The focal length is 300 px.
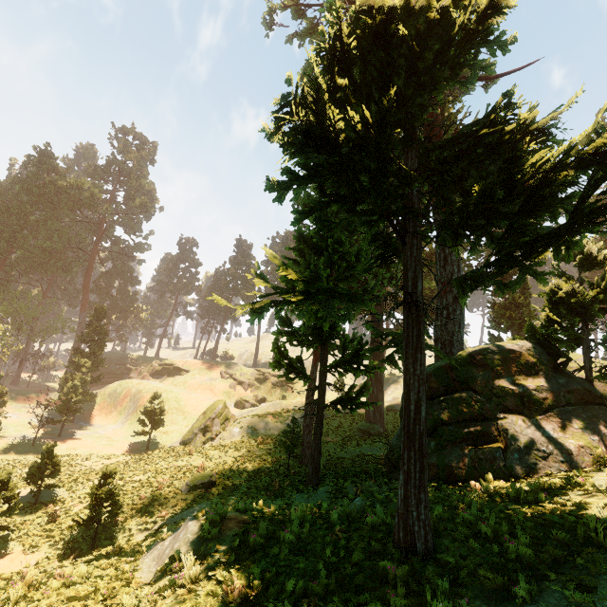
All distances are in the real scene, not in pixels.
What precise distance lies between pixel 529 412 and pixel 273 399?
49.5 meters

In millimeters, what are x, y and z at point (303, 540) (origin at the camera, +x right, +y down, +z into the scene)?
(11, 5522, 7082)

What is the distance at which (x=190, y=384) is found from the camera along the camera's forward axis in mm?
55906

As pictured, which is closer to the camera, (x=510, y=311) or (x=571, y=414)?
(x=571, y=414)

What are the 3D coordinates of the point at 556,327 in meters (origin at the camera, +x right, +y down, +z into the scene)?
(10.21, 0.98, 12.27)

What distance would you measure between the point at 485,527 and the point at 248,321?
7.71 meters

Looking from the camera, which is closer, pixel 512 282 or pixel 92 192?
pixel 512 282

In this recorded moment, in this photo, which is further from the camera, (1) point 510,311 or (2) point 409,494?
(1) point 510,311

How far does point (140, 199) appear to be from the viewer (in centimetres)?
5909

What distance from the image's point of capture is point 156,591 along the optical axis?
638 cm

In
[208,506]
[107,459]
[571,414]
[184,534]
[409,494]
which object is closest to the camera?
[409,494]

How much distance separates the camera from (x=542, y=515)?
22.2 ft

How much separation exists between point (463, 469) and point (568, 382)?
18.0 feet

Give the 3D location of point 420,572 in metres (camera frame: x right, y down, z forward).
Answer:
(2.18, 4.99, 5.64)

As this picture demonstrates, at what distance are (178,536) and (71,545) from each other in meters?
10.7

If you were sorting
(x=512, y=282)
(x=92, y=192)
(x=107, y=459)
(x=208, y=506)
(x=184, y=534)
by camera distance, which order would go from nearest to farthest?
1. (x=512, y=282)
2. (x=184, y=534)
3. (x=208, y=506)
4. (x=107, y=459)
5. (x=92, y=192)

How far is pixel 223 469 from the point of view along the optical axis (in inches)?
912

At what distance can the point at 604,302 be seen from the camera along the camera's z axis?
12.5 meters

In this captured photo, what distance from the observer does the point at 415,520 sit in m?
6.18

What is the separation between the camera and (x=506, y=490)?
27.5 feet

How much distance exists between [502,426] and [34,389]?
68437 mm

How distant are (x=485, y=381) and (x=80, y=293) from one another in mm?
74621

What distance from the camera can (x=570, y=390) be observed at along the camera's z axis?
39.0ft
